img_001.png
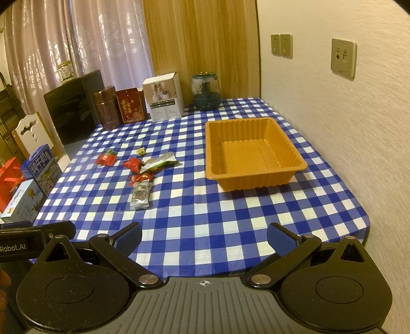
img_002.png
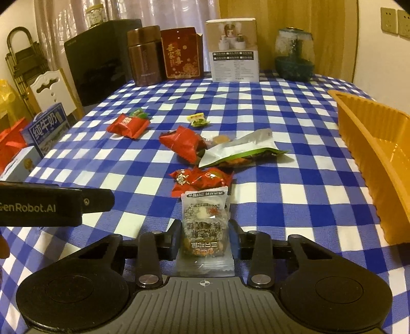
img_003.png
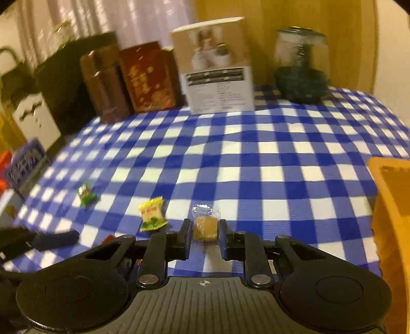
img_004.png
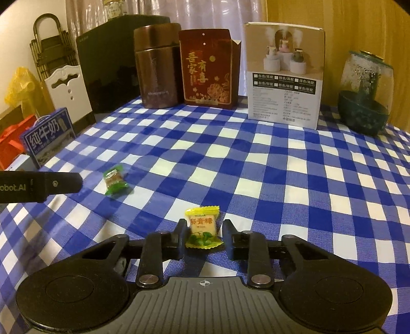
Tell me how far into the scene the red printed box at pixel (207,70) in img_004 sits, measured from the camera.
Roughly 33.5 centimetres from the viewpoint.

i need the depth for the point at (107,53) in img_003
Looks like 33.0 centimetres.

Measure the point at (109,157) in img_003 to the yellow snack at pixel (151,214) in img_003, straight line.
The distance is about 18.1 centimetres.

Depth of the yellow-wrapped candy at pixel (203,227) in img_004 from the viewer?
It's about 16.0 centimetres away.

